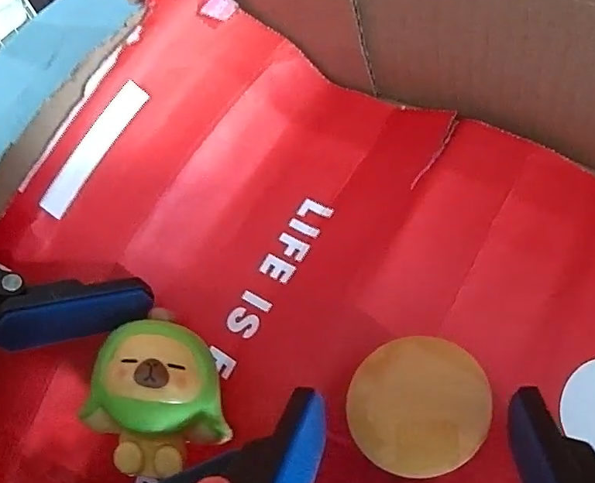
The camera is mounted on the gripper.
Of pixel column 486, row 45 and pixel column 251, row 8, which one is farther from the camera?
Pixel column 251, row 8
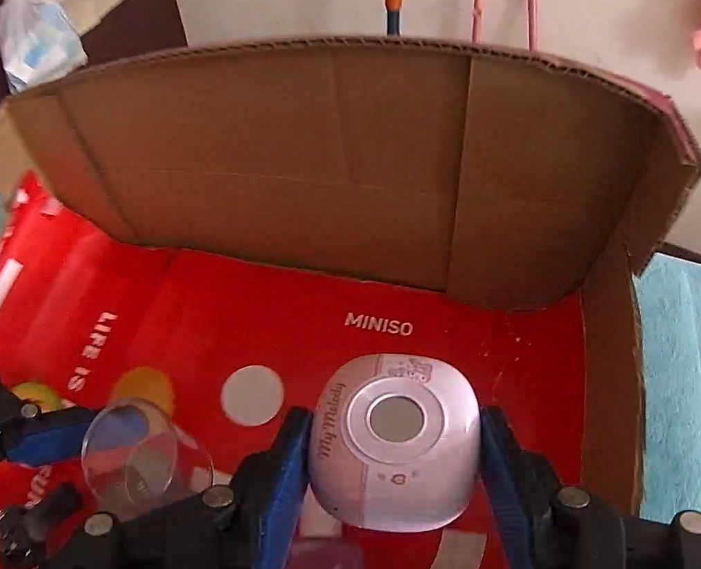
Of pixel column 696, row 17 and pixel column 323, row 56, which one is farther from the camera?
Pixel column 696, row 17
